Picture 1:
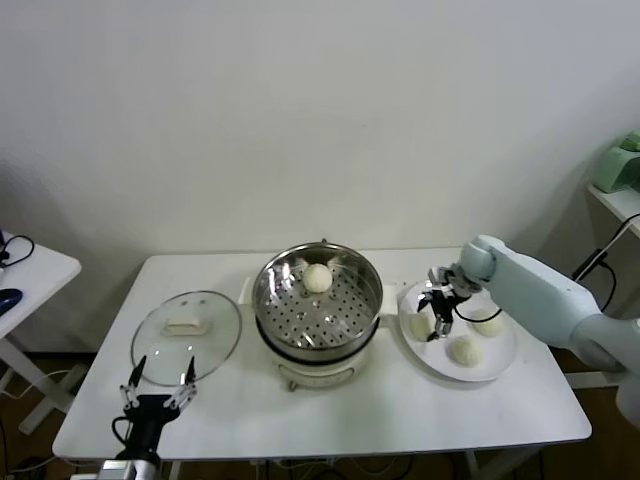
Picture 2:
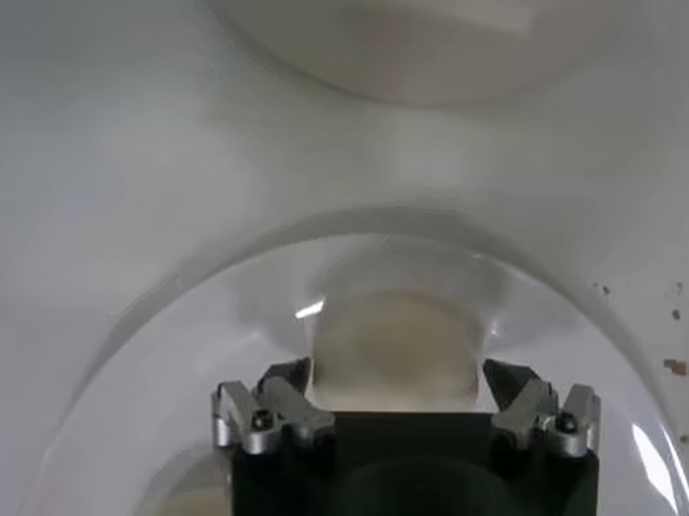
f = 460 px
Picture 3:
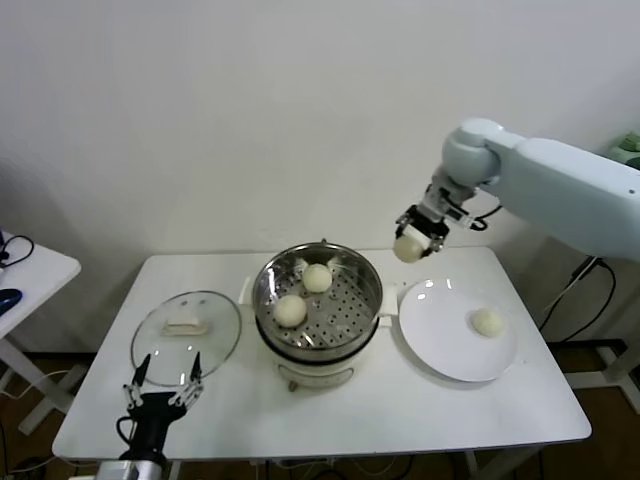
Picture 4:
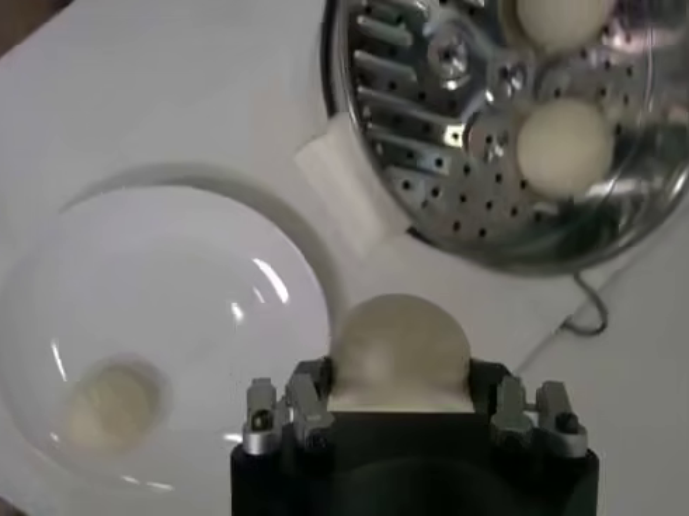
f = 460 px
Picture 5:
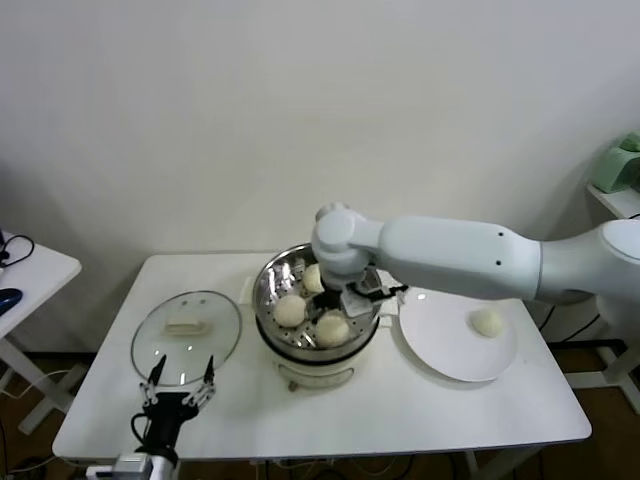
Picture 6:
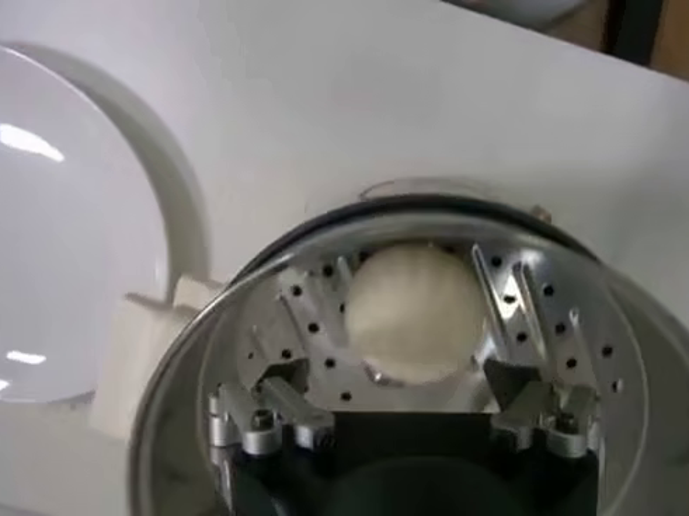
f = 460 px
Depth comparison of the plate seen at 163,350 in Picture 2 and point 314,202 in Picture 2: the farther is point 314,202 in Picture 2.
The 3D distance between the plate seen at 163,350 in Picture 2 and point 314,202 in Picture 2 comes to 4 inches.
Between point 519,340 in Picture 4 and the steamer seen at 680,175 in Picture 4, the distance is 12 inches.
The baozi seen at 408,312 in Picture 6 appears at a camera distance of 9 inches.
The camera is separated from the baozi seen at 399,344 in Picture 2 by 9 inches.
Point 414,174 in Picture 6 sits 15 inches from the camera.
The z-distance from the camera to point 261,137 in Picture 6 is 16 inches.
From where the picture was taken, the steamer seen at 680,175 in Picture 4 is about 12 inches away.
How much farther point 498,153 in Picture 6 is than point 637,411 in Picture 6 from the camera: 4 inches.
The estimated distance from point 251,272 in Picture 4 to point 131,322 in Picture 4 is 5 inches.
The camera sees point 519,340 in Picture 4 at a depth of 23 inches.
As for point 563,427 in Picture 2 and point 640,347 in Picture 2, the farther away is point 640,347 in Picture 2.
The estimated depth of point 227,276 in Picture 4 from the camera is 19 inches.
